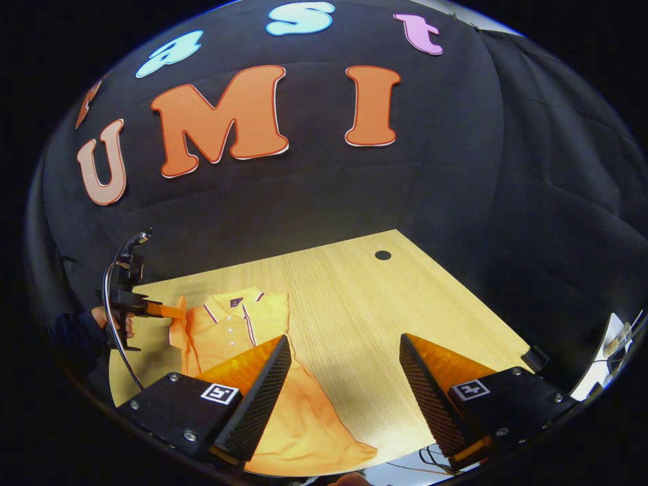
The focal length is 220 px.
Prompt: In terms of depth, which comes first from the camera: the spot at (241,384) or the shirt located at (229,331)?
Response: I'd say the spot at (241,384).

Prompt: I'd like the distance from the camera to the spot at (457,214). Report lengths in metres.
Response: I'd estimate 0.759m.

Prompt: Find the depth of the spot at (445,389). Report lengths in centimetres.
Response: Looks like 6.5cm.

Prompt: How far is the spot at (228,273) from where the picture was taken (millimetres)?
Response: Estimated at 667mm.

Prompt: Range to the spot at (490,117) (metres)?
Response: Roughly 0.480m from the viewpoint.

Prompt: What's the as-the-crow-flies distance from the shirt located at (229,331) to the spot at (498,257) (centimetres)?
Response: They're about 97.5cm apart.

